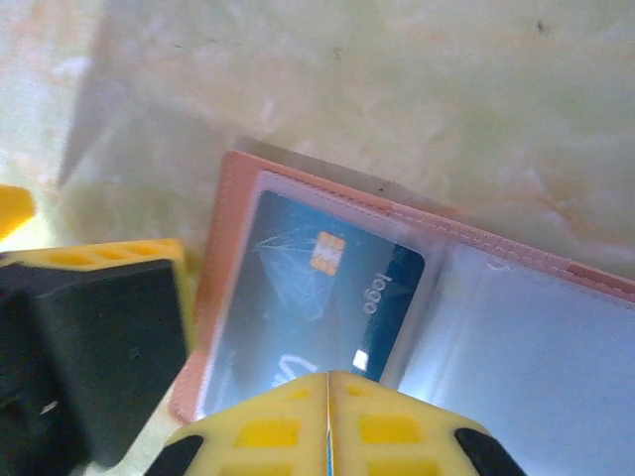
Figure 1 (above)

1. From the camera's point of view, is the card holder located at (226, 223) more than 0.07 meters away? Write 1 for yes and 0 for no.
1
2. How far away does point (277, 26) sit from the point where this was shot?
0.12 meters.
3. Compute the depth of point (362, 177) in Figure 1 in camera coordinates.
0.11 meters.
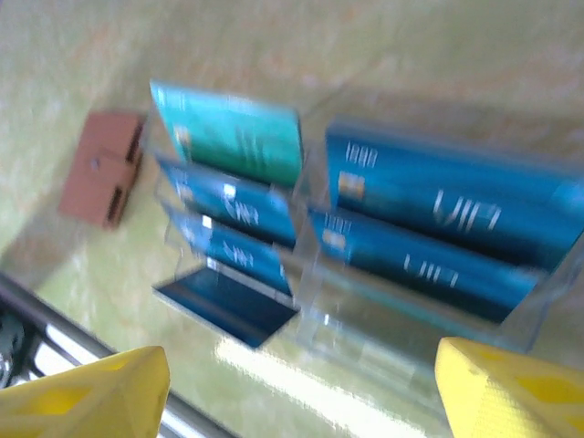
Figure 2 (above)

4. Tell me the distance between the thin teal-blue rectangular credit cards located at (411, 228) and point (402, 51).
0.16 meters.
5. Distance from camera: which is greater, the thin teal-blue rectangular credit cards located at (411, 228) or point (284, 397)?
Point (284, 397).
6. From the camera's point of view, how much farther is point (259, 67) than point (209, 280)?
0.04 meters.
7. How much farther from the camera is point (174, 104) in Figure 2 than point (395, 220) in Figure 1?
0.07 meters.
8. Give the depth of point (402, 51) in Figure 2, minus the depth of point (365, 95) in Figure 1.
0.13 meters.
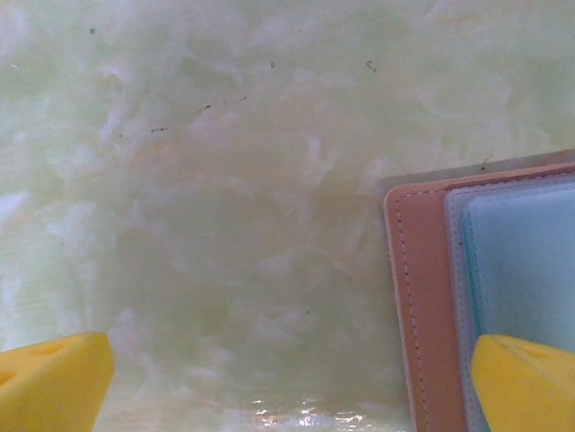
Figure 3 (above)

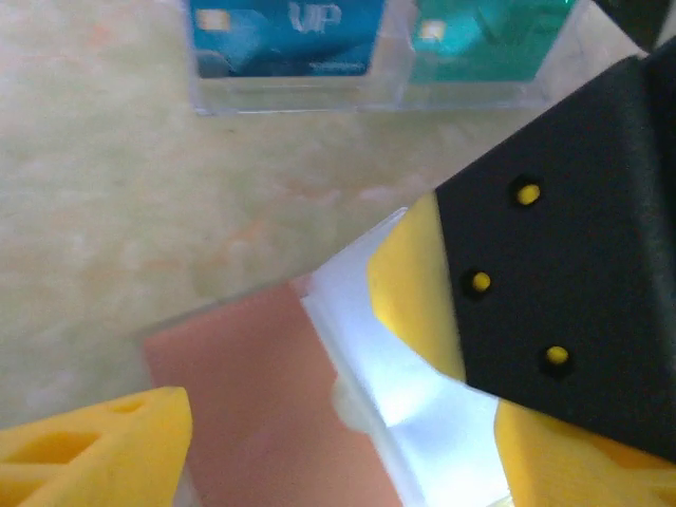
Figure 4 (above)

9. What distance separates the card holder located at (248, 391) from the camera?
0.15 meters.
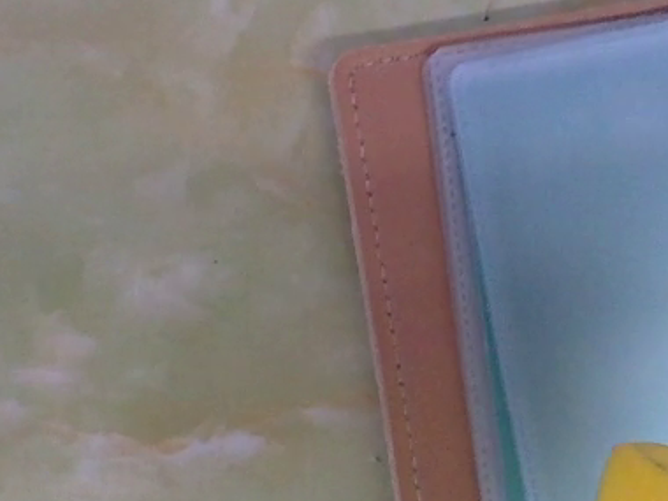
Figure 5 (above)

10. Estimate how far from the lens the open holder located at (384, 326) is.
0.12 meters.
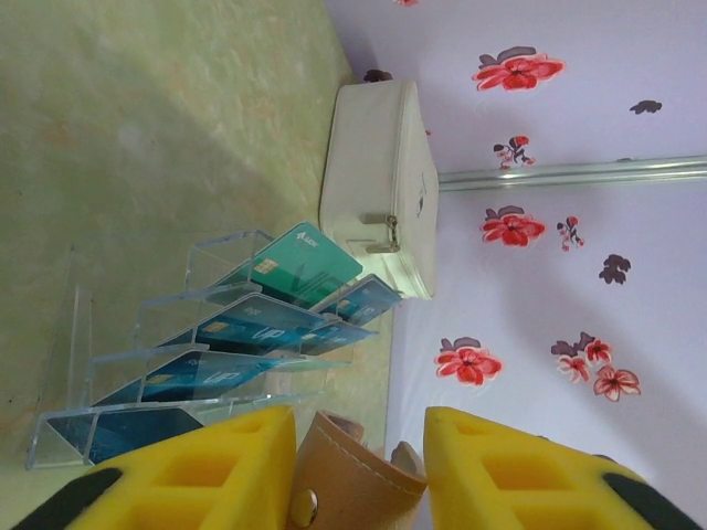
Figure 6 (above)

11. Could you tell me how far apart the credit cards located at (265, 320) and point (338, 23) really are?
0.48 meters.
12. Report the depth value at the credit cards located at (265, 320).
0.21 meters.
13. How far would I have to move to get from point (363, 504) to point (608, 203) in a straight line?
0.88 meters.
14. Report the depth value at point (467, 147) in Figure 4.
0.22 meters.
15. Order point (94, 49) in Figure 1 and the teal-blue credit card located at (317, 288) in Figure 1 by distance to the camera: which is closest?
The teal-blue credit card located at (317, 288) in Figure 1.
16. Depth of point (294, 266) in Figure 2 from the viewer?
0.20 meters.
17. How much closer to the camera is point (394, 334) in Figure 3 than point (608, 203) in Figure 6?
0.70 meters.
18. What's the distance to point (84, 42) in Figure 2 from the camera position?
0.40 meters.
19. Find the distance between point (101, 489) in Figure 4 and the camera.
0.06 meters.
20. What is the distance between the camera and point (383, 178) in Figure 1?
0.11 meters.
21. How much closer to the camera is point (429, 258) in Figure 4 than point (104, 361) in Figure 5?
0.05 meters.
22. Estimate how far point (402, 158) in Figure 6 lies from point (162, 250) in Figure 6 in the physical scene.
0.29 meters.
